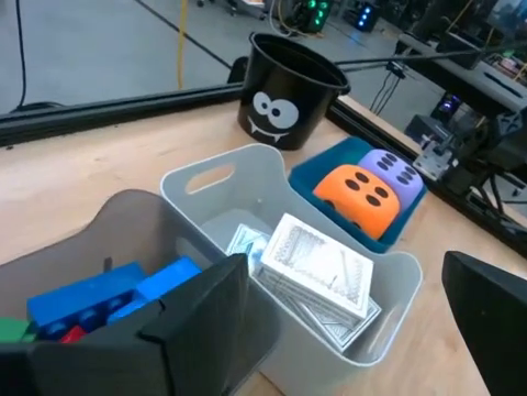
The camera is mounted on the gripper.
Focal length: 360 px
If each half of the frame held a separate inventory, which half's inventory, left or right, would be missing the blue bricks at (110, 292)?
right
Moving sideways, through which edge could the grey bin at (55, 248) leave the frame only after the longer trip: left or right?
right
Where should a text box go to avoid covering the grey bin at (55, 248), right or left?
right
